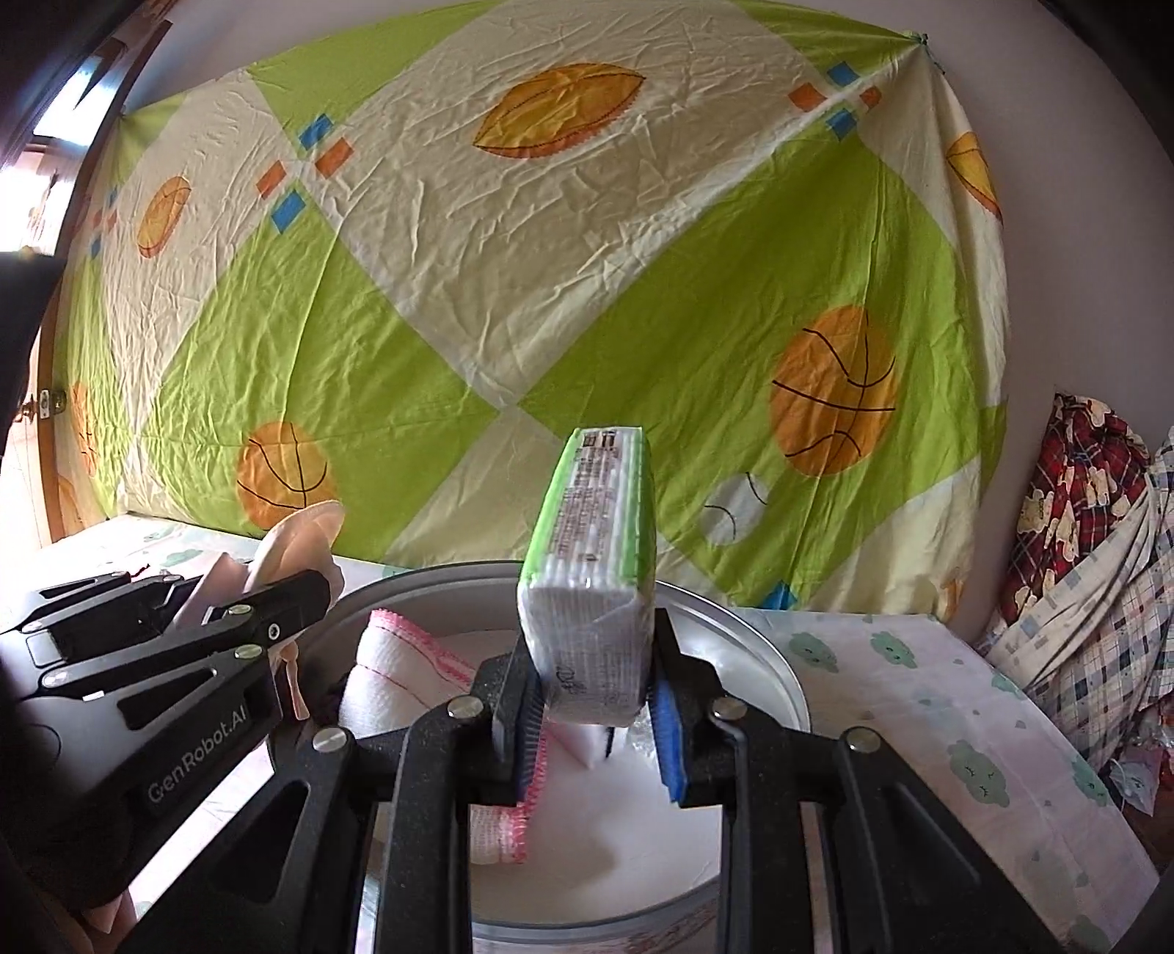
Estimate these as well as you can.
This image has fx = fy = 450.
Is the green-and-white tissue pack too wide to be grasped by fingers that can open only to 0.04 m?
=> no
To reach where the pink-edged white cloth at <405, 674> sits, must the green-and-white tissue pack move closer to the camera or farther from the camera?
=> farther
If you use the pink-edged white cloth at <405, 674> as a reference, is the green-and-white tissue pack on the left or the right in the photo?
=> right
